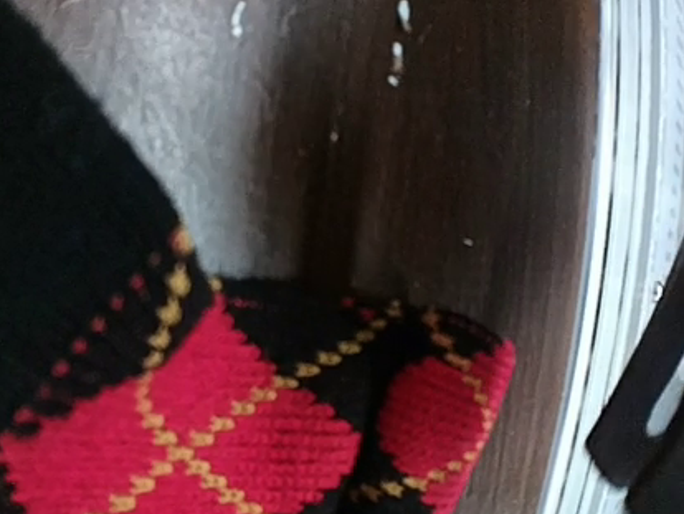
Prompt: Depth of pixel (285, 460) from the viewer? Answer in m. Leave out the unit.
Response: 0.064

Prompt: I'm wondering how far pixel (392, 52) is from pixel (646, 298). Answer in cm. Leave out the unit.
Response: 18.6

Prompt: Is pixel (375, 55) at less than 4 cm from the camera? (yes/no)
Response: no

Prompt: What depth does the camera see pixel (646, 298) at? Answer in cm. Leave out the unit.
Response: 22.0

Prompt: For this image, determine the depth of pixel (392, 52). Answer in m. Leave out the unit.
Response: 0.092

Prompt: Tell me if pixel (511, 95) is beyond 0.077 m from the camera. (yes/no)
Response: yes

